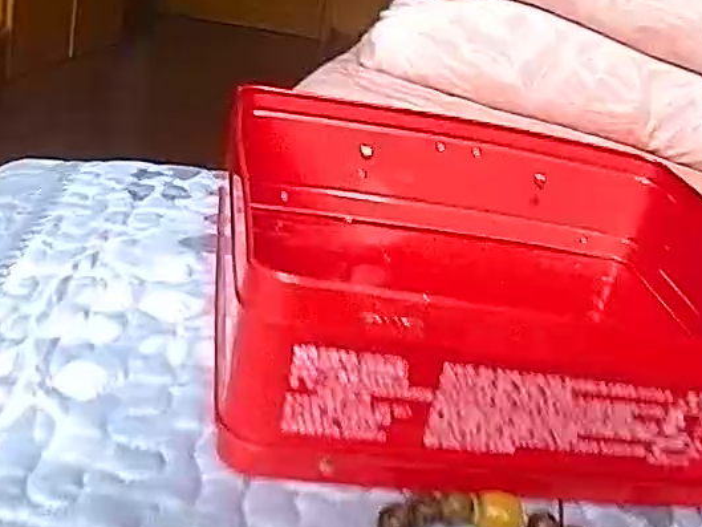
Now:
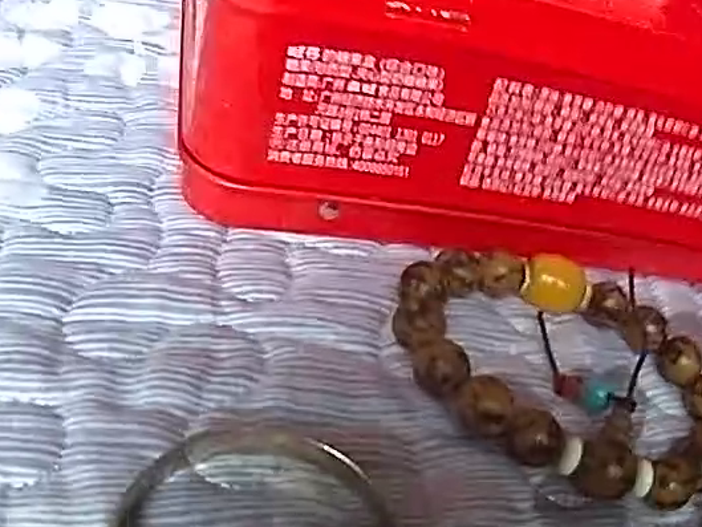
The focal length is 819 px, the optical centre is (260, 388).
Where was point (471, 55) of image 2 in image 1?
[427, 349]
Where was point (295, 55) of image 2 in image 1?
[299, 353]
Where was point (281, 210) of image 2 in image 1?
[291, 465]
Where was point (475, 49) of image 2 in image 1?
[430, 345]
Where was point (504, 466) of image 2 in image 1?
out of view
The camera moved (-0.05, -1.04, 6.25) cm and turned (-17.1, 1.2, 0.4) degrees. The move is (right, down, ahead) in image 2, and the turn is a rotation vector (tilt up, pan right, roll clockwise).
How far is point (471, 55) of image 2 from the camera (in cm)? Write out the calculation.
In image 1: (427, 349)
Lens distortion: too large to triangulate
Depth by eye ≈ 15.0 cm
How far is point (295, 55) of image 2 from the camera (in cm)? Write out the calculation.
In image 1: (299, 353)
Lens distortion: too large to triangulate
Depth by eye ≈ 15.1 cm
